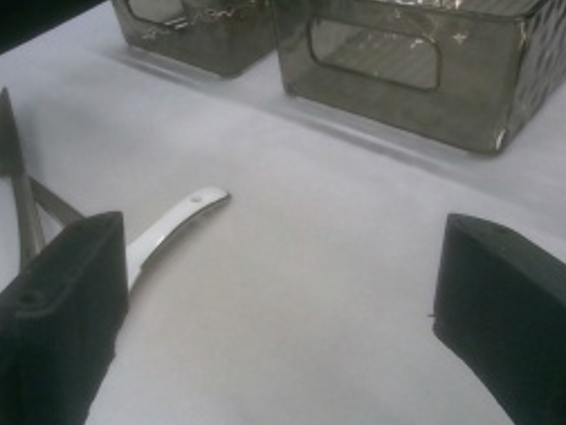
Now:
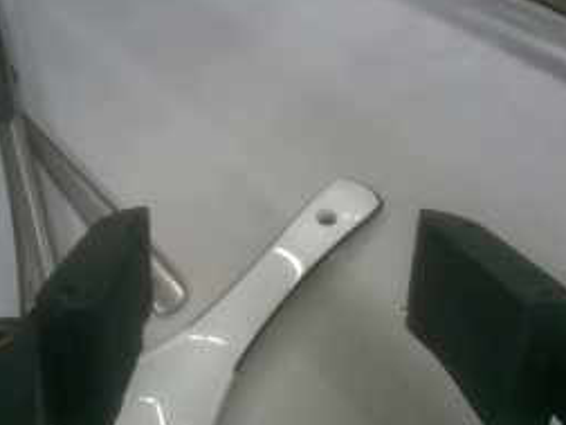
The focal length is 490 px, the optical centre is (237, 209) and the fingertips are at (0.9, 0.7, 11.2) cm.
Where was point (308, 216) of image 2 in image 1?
[187, 199]
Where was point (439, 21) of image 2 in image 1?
[271, 115]
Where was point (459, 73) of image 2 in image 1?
[279, 137]
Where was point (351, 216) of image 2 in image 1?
[210, 199]
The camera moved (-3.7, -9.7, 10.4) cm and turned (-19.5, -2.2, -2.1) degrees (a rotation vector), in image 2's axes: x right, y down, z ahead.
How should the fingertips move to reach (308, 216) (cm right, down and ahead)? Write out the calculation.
Same point in image 1: (187, 199)
Lens distortion: small
Without the rotation = (187, 199) rotated by (19.5, 2.2, 2.1) degrees = (207, 23)
Parallax in y = 23 − 216 = -193 px
Pixels from centre = 23 − 209 = -186 px
Depth = (focal length × move down − pixels from centre × move ahead) / parallax = (490 × (-9.7) − (-186) × 10.4) / (-193) = (-4753 − (-1934.4)) / (-193) = -2818.6 / (-193) = 14.6 cm
Right of the camera = (x − centre x) × depth / focal length = (308 − 237) × 14.6 / 490 = 2.1 cm
Down from the camera = (y − centre y) × depth / focal length = (216 − 209) × 14.6 / 490 = 0.2 cm
From the fingertips = (right, down, depth) − fingertips = (2.1, 0.2, 14.6) − (0.9, 0.7, 11.2) = (1.2, -0.5, 3.4) cm
If I closed now, would that point be between the fingertips? no
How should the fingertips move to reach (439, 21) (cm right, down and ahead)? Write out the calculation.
Same point in image 1: (271, 115)
Lens distortion: small
Without the rotation = (271, 115) rotated by (19.5, 2.2, 2.1) degrees = (303, -77)
Parallax in x = 303 − 439 = -136 px
Pixels from centre = 303 − 237 = 66 px
Depth = (focal length × move right − pixels from centre × move ahead) / parallax = (490 × (-3.7) − 66 × 10.4) / (-136) = (-1813 − 686.4) / (-136) = -2499.4 / (-136) = 18.4 cm
Right of the camera = (x − centre x) × depth / focal length = (439 − 237) × 18.4 / 490 = 7.6 cm
Down from the camera = (y − centre y) × depth / focal length = (21 − 209) × 18.4 / 490 = -7.1 cm
From the fingertips = (right, down, depth) − fingertips = (7.6, -7.1, 18.4) − (0.9, 0.7, 11.2) = (6.7, -7.8, 7.2) cm
If I closed now, would that point be between the fingertips? no
